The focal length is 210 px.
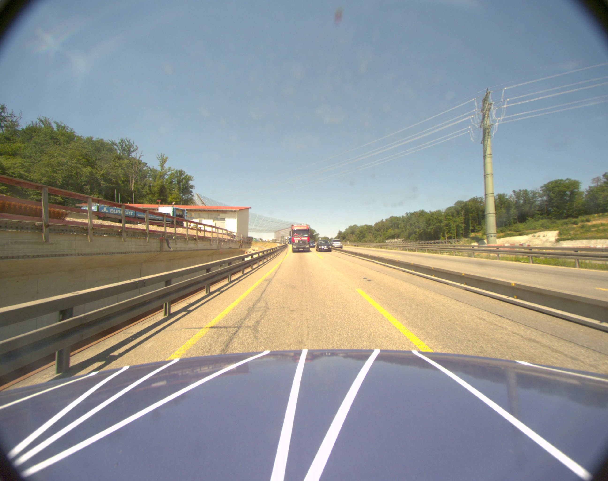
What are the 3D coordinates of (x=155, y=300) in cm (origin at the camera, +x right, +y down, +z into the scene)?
(-272, 104, 389)

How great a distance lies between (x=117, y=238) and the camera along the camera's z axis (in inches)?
397

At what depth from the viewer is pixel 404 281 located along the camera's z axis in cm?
847

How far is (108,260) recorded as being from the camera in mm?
9687

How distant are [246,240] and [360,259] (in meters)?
24.9

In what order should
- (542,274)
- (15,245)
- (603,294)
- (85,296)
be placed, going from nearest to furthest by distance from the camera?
(603,294)
(15,245)
(542,274)
(85,296)

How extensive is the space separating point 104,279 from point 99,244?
2566 millimetres

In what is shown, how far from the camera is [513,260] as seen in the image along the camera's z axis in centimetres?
1367

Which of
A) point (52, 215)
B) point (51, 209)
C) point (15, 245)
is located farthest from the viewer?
point (52, 215)

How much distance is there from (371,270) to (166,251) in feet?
41.9

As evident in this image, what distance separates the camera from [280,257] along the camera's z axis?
72.8 ft

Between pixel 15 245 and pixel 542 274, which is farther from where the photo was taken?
pixel 542 274

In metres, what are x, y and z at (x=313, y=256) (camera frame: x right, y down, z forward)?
(0.82, 1.41, 22.54)

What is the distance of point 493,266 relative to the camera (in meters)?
11.5

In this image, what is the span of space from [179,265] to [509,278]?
2037 cm

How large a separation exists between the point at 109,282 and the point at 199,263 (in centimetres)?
1023

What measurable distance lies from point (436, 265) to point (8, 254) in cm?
1783

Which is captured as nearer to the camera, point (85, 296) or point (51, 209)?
point (51, 209)

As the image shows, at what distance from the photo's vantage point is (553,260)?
37.2 feet

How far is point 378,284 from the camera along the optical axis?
26.0ft

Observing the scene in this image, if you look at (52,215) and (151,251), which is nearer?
(52,215)

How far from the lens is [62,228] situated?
7682mm

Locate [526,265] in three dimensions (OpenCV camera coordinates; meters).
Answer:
(11.78, 1.23, 11.39)
